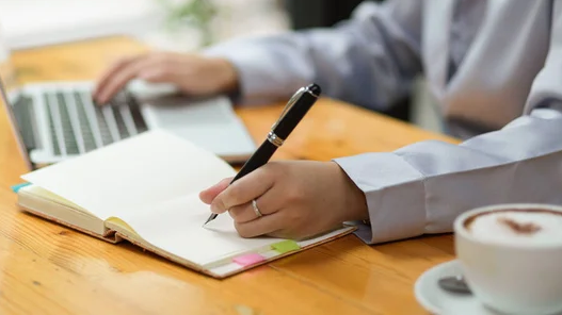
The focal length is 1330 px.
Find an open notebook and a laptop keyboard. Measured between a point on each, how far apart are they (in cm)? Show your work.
Open notebook: pixel (153, 203), depth ≈ 113.0 cm
Laptop keyboard: pixel (90, 121), depth ≈ 140.5 cm
Gap in the image plane ≈ 11.3 cm
Depth gap = 140.5 − 113.0 = 27.5 cm
Straight-line distance = √(gap in the image plane² + depth gap²) = √(11.3² + 27.5²) = 29.7 cm
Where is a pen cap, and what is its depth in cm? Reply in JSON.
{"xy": [296, 111], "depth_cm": 108.4}
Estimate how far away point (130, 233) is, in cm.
108.1
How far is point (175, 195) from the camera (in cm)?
115.1
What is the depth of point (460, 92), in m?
1.444
